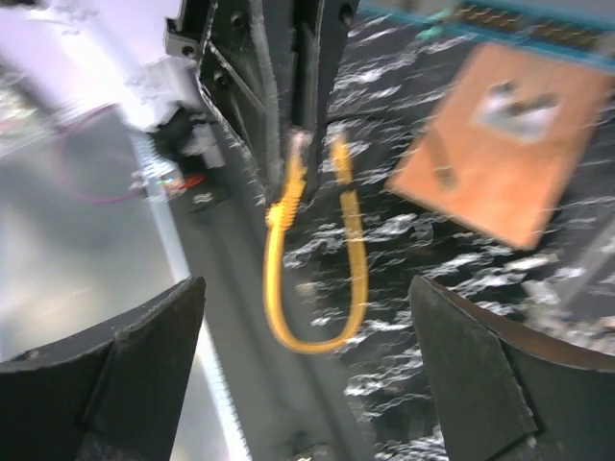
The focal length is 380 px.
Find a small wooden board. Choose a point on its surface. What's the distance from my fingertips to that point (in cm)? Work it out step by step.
Where the fingertips would meet: pixel (306, 283), depth: about 14.9 cm
Small wooden board: pixel (500, 144), depth: about 61.0 cm
Ahead = object depth - fingertip depth = 61.0 - 14.9 = 46.1 cm
Right of the fingertips: about 31.0 cm
Down from the fingertips: about -16.6 cm
Straight-line distance = sqrt(ahead^2 + right^2 + down^2) = sqrt(46.1^2 + 31.0^2 + (-16.6)^2) = 58.0 cm
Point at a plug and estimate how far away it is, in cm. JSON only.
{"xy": [300, 144], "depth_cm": 15.8}
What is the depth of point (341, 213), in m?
0.616
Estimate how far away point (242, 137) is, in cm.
17.6
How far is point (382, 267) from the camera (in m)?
0.571
